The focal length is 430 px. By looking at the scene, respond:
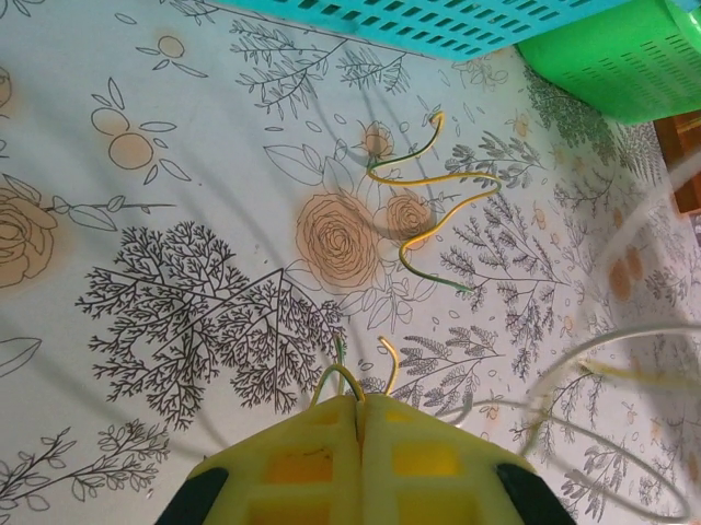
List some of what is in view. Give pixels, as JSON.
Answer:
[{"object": "yellowish-tan cable", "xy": [347, 374]}]

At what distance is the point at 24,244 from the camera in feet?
0.35

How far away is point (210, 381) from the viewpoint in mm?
127

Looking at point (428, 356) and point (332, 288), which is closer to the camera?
point (332, 288)

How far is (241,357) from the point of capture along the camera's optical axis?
134mm

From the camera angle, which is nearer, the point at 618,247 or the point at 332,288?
the point at 332,288

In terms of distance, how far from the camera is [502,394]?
208mm

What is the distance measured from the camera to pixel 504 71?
0.933 ft

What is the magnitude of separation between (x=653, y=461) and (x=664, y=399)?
0.06m

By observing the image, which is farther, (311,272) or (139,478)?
(311,272)

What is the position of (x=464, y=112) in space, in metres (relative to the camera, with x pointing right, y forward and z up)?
(0.063, 0.243, 0.087)

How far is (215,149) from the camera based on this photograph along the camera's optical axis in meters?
0.14

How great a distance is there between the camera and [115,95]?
0.420 feet

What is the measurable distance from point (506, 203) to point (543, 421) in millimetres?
122

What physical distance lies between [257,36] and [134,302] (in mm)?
113

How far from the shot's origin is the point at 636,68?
0.28m

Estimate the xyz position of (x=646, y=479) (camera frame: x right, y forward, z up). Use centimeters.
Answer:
(19.4, 28.0, -14.3)

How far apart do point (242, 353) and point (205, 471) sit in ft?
0.24
